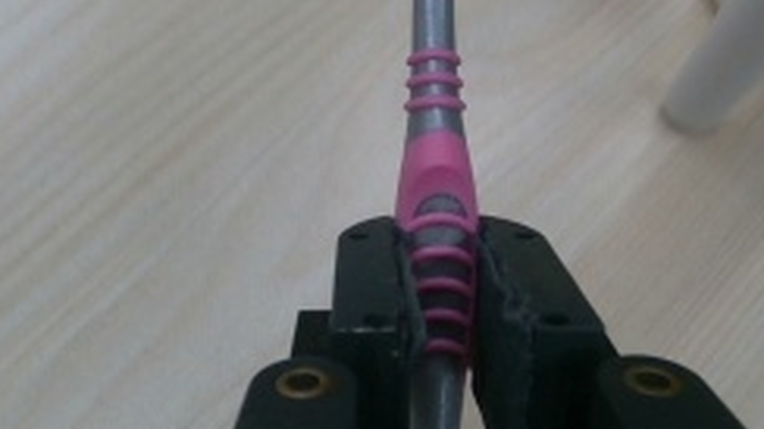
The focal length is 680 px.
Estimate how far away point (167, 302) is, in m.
0.188
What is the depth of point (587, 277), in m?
0.191
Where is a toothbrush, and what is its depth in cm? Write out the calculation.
Location: (433, 195)
Edge pixels: (399, 225), (477, 225)
Apparent size = 477 - 399 = 78 px
Actual size ≈ 1.1 cm
Depth = focal length × actual size / apparent size = 680 × 1.1 / 78 = 9.6 cm
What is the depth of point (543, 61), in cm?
21.5
